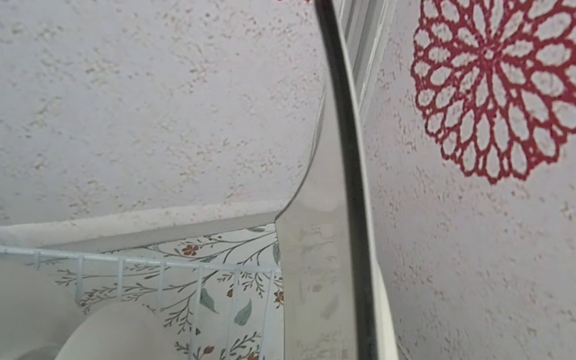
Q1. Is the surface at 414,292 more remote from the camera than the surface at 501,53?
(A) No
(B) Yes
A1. (B) Yes

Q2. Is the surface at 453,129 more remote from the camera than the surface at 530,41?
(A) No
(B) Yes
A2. (B) Yes

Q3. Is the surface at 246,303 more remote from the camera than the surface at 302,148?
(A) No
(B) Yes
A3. (A) No

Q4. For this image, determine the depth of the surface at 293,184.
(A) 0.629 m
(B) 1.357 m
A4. (A) 0.629 m

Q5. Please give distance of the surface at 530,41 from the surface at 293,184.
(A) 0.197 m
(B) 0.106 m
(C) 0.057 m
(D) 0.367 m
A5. (D) 0.367 m

